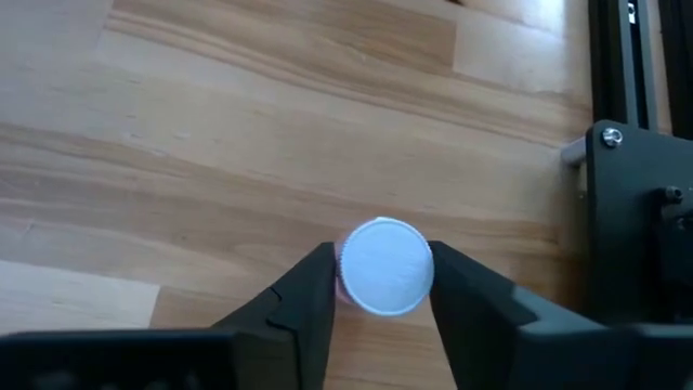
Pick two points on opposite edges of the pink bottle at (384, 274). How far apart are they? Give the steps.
Actual size ≈ 2.6 cm
Opposite edges: (384, 217), (384, 315)
Size in the image = 315 - 217 = 98 px
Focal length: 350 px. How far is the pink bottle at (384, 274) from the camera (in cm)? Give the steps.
Distance = focal length * actual size / size in the image = 350 * 2.6 / 98 = 9.3 cm
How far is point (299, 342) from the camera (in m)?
0.061
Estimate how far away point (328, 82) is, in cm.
18.0
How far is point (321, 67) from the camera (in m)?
0.181
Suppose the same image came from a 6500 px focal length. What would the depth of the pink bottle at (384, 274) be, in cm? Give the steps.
Distance = focal length * actual size / size in the image = 6500 * 2.6 / 98 = 172.4 cm
